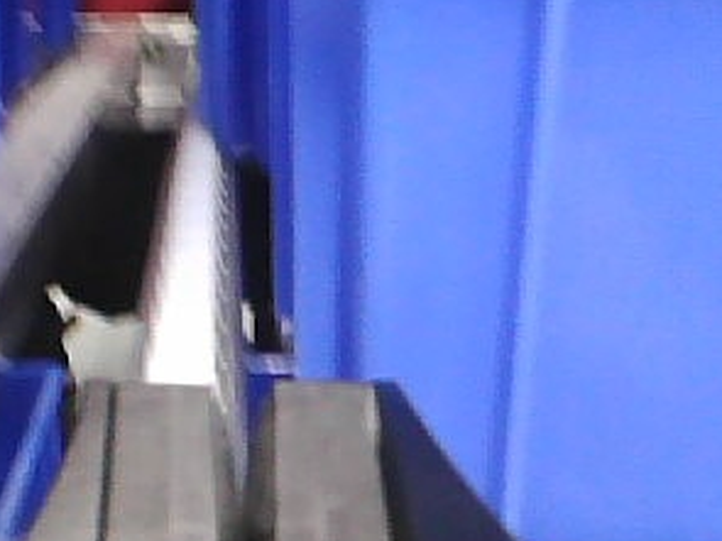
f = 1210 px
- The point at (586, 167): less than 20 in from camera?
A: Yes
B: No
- A: Yes
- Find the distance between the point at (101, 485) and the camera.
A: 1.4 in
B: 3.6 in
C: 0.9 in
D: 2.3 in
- B: 3.6 in
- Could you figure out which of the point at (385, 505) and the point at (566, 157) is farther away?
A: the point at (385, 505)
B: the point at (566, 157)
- B: the point at (566, 157)
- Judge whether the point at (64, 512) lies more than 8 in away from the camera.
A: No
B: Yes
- A: No
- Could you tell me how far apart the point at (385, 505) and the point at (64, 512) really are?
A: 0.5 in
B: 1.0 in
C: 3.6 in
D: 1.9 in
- B: 1.0 in
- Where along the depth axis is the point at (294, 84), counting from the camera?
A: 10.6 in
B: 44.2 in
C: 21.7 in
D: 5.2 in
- A: 10.6 in
